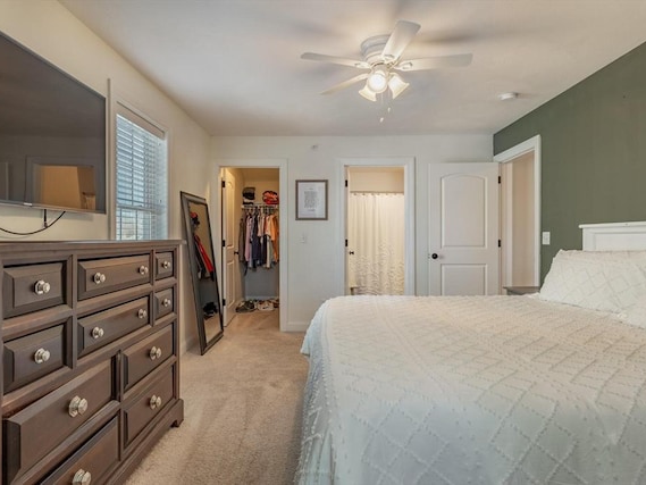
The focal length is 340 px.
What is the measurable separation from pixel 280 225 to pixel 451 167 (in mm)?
2076

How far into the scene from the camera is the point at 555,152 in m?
2.97

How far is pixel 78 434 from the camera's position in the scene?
117 centimetres

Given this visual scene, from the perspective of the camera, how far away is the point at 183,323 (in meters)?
3.25

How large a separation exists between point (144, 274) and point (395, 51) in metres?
1.73

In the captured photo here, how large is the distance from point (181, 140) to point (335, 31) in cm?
191

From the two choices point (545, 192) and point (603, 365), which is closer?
point (603, 365)

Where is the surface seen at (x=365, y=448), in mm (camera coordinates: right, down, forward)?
(103, 507, 847)

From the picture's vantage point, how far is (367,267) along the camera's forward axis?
5.53 m

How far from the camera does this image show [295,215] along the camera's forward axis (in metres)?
4.05

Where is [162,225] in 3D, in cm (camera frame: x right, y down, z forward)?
(-137, -15, 287)

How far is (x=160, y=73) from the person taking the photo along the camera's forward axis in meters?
2.43

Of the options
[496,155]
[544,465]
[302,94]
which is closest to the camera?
[544,465]

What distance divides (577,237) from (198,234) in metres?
3.39

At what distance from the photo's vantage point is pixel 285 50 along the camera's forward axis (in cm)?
214

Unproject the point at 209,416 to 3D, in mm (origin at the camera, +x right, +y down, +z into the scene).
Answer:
(-707, 1078, 2099)

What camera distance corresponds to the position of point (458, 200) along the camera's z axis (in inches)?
155

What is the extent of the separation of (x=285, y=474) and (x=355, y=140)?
11.2ft

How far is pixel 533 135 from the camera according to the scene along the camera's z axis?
3.30 metres

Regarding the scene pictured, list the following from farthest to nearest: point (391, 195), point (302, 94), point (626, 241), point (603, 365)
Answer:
1. point (391, 195)
2. point (302, 94)
3. point (626, 241)
4. point (603, 365)

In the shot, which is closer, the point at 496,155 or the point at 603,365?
the point at 603,365

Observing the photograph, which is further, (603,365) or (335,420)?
(603,365)

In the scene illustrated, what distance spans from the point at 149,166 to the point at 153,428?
6.24 ft
